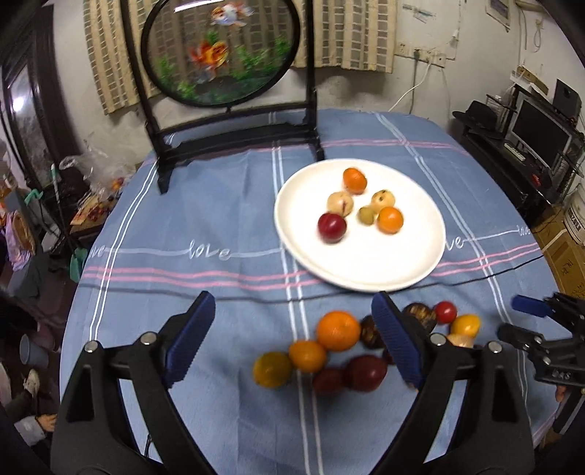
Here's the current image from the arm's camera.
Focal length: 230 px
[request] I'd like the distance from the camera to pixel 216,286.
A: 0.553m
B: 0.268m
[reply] B
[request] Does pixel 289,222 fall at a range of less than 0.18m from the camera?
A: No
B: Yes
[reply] A
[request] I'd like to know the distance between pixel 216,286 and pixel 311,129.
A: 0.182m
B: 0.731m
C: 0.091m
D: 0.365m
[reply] D
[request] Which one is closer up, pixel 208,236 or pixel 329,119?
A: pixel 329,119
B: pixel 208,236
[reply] B
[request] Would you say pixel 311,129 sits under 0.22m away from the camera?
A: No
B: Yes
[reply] A
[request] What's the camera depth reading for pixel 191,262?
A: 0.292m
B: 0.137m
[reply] A
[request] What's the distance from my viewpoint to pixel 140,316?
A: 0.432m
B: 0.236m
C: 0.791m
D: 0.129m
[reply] B
